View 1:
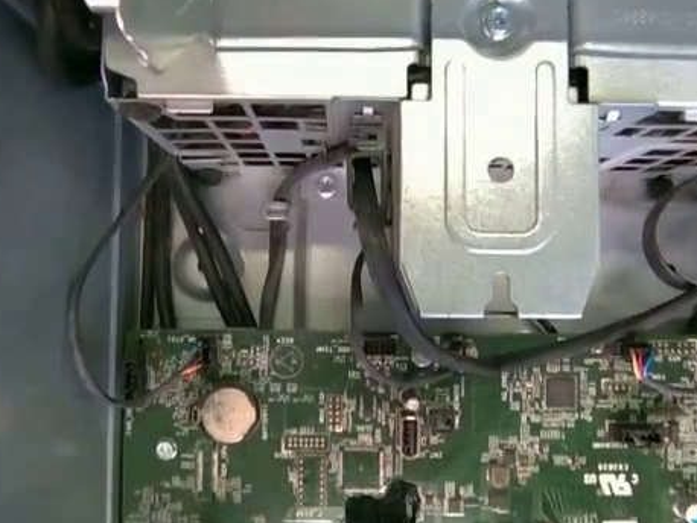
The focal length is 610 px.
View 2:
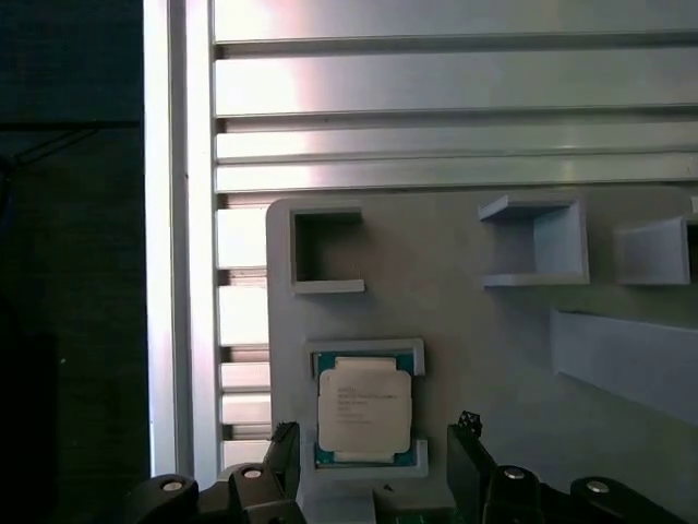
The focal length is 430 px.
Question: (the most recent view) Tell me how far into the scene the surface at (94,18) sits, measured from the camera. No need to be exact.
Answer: 43 in

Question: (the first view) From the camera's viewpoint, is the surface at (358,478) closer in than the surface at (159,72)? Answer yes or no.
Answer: No

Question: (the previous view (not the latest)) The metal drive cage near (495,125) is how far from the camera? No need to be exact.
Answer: 6 in

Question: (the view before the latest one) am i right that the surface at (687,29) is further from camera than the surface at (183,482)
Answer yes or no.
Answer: No

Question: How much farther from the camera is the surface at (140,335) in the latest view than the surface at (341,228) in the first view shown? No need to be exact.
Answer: 32 in

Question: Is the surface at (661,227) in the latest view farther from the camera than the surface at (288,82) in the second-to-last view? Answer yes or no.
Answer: Yes

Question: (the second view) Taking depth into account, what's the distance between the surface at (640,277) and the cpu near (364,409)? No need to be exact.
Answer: 6 in

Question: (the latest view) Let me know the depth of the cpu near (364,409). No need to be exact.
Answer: 8 in

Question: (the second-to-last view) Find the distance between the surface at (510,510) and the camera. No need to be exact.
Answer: 9 in

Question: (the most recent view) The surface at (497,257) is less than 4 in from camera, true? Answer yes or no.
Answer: No

